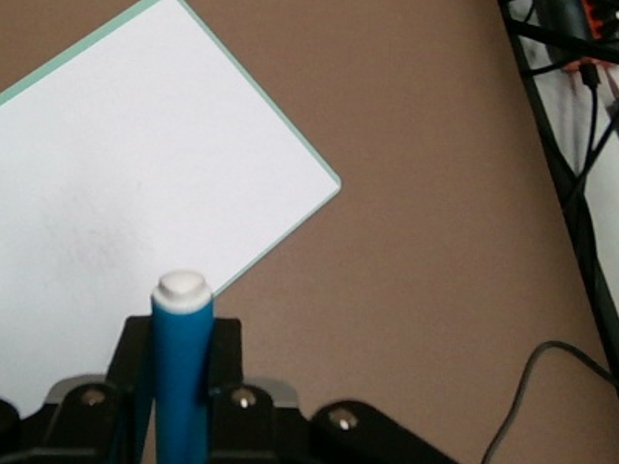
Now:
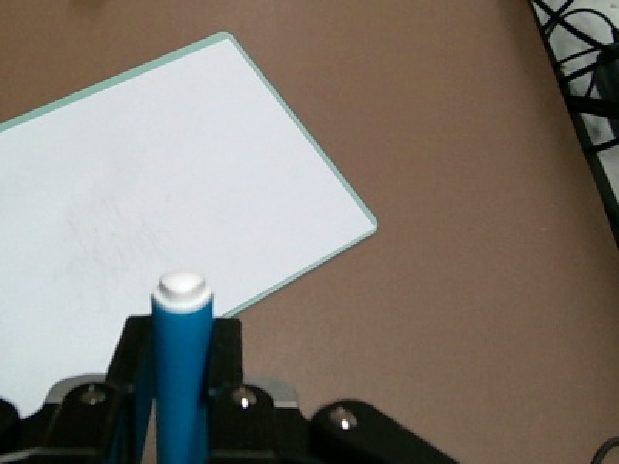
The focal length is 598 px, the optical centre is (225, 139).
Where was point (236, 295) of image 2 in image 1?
[218, 276]
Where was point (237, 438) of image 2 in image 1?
on the gripper
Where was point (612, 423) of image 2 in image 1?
[542, 331]
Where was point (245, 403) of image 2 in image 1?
on the gripper
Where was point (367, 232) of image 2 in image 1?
[332, 192]
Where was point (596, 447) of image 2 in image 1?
[529, 353]
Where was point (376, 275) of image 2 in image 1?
[343, 233]
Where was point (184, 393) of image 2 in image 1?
moved
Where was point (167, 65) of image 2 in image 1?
[111, 34]
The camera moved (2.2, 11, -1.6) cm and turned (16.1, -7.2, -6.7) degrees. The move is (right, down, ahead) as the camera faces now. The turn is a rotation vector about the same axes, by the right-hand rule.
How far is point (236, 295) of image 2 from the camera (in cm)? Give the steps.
Same point in image 1: (218, 276)
Lens distortion: small
Without the rotation = (218, 276) rotated by (-16.1, 7.2, 6.7) degrees = (269, 474)
Parallax in y = 474 - 295 = 179 px
Pixels from centre = 474 - 139 = 335 px
Depth = (focal length * move down - pixels from centre * move ahead) / parallax = (598 * 11 - 335 * (-1.6)) / 179 = (6578 - (-536)) / 179 = 7114 / 179 = 39.7 cm
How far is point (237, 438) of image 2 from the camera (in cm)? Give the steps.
Same point in image 1: it moves with the camera, so can't triangulate
Depth: about 10.5 cm
